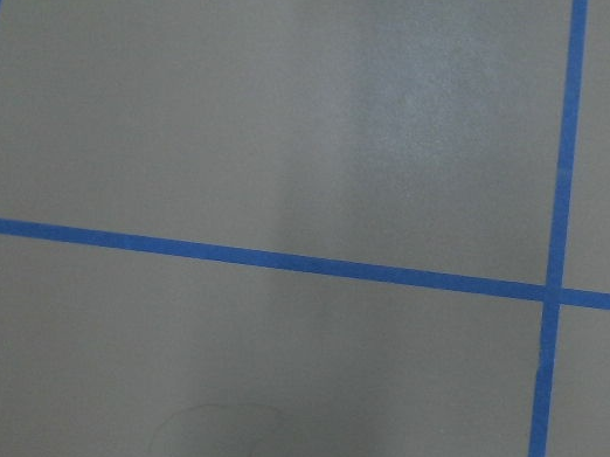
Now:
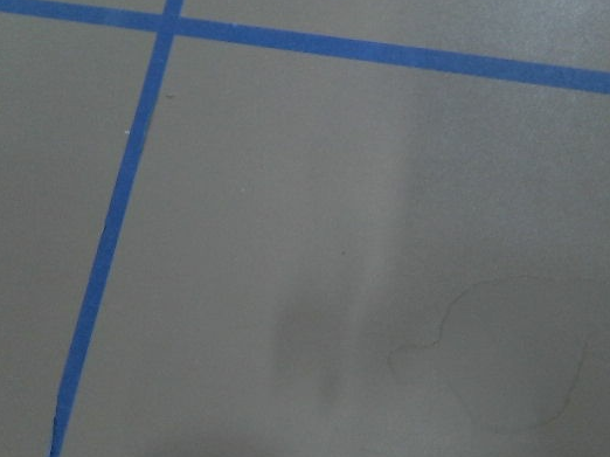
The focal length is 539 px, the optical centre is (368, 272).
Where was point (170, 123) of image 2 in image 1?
out of view
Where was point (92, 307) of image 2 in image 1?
out of view
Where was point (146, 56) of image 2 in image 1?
out of view
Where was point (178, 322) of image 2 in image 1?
out of view
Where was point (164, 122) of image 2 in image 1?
out of view
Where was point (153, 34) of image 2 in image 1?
out of view
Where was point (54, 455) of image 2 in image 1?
out of view
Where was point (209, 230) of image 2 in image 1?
out of view
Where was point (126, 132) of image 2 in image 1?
out of view
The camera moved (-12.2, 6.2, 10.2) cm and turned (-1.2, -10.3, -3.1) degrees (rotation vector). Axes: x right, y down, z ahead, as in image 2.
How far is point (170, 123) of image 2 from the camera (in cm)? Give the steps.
Match in image 1: out of view, so can't triangulate
Depth by eye ≈ 28.0 cm
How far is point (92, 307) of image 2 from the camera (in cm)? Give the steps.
Match in image 1: out of view, so can't triangulate
Depth by eye ≈ 27.7 cm
